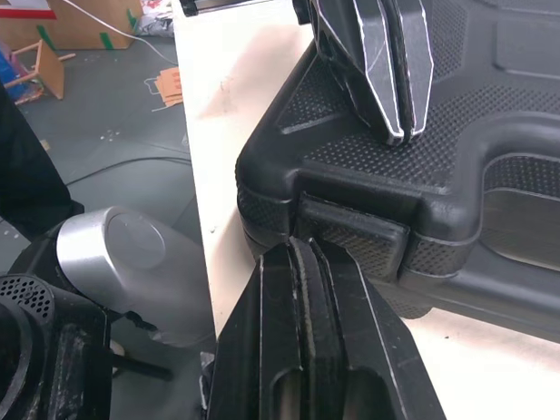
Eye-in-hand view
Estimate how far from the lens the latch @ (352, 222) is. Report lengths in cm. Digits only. 9.7
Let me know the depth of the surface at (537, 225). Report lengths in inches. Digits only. 4.6
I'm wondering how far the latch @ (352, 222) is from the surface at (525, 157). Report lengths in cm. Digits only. 5.8
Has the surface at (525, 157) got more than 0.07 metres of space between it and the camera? yep
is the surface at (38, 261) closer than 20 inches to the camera yep
